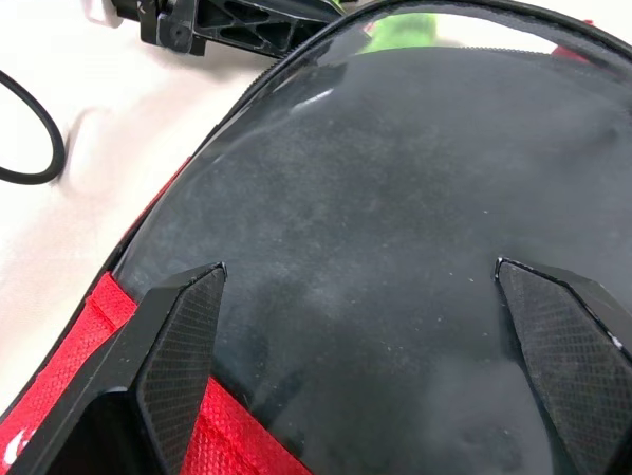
Is the surface at [163, 218] more than 30 cm from where the picture was taken? (yes/no)
=> No.
Estimate the distance that separates the surface at [45, 271] and the surface at [579, 323]. Use cm. Number only.
=> 20.5
I'd like the distance from the camera to the surface at [579, 323]. Use cm. Number only.
=> 7.3
